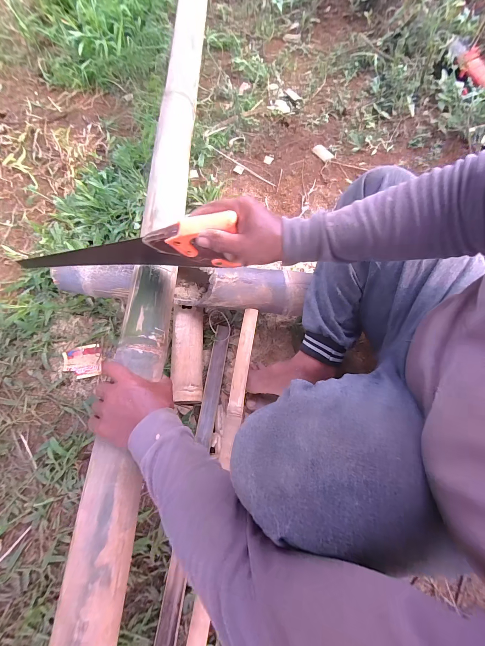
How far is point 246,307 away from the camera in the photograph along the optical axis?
57.1 centimetres

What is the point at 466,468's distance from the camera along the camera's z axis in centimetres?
16.6

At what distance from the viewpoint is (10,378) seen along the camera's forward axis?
0.617 metres

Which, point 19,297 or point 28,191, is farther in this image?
point 28,191

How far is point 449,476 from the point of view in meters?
0.177

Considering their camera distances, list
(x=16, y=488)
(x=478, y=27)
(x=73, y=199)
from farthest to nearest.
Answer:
1. (x=478, y=27)
2. (x=73, y=199)
3. (x=16, y=488)

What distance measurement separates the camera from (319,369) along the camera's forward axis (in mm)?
504

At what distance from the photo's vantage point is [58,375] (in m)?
0.626

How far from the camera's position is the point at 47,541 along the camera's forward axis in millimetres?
510

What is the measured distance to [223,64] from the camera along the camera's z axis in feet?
3.172

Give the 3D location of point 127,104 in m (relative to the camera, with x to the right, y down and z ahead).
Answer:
(-0.413, -0.783, 0.948)

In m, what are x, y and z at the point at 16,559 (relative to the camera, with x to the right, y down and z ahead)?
(-0.429, 0.450, 0.504)

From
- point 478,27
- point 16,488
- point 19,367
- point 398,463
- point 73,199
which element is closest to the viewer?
point 398,463

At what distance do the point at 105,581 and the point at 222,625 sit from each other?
0.270m

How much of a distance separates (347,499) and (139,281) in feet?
1.393

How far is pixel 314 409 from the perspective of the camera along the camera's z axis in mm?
200

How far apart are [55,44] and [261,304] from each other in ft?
4.566

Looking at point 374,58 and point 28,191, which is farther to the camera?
point 374,58

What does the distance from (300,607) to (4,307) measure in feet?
2.596

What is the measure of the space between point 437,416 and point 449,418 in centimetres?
1.4

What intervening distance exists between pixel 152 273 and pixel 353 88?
1.024 m

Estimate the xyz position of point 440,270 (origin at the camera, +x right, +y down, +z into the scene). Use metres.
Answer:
(0.295, -0.079, 0.395)
